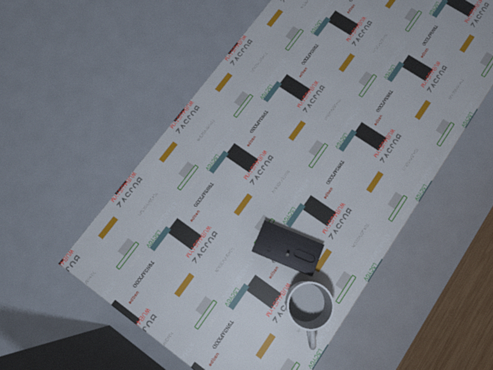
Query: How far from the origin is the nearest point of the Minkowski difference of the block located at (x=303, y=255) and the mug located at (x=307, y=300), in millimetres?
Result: 10
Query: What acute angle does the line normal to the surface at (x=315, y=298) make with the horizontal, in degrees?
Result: 90
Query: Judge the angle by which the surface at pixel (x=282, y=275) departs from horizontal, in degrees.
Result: 0
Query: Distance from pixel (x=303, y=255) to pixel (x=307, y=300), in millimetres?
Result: 85
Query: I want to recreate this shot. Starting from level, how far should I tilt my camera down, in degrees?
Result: 77
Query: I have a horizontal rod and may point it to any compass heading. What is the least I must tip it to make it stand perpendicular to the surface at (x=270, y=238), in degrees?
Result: 90
